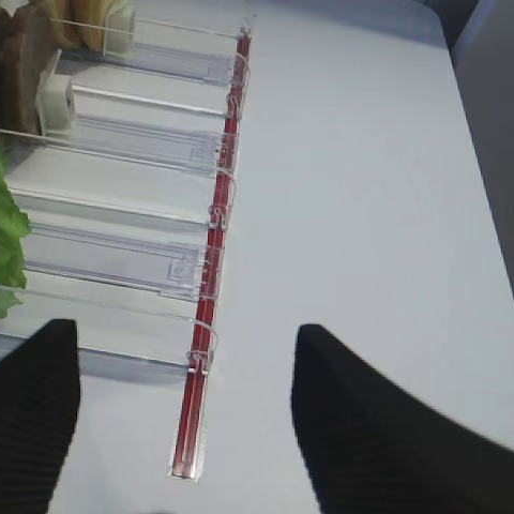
Operator: would 0.3 m of forward travel leave the gripper short of the red strip
A. Yes B. No
Robot: B. No
Operator: Which way, and how far, should the hand shift sideways to be centered on the red strip?
Robot: 0.018 m right
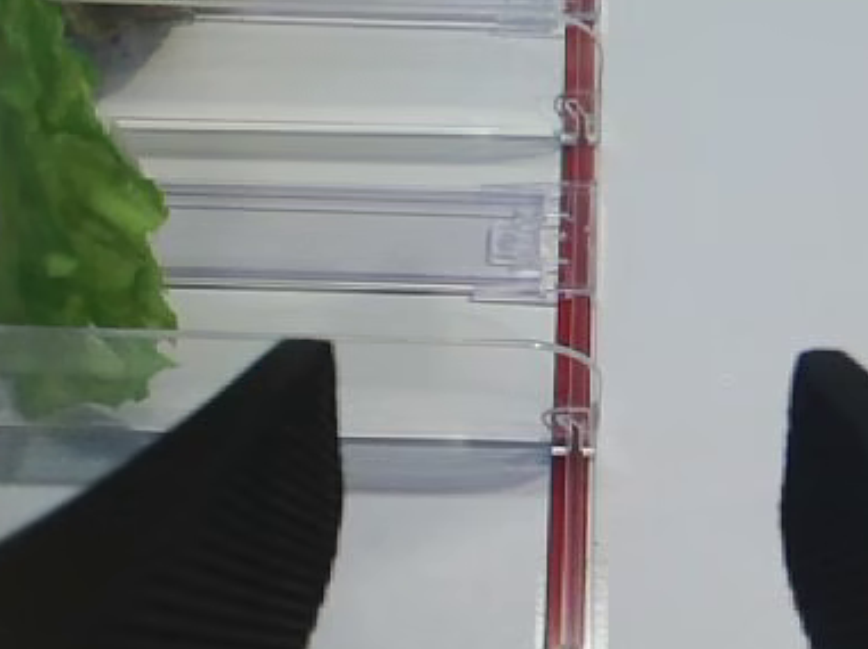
Operator: would 0.2 m of forward travel leave the gripper short of the leaves at (60, 210)
A. No B. Yes
Robot: A. No
Operator: Which way, and how far, should the hand shift sideways to be centered on the leaves at (60, 210)?
A. 0.118 m left B. 0.118 m right
Robot: A. 0.118 m left
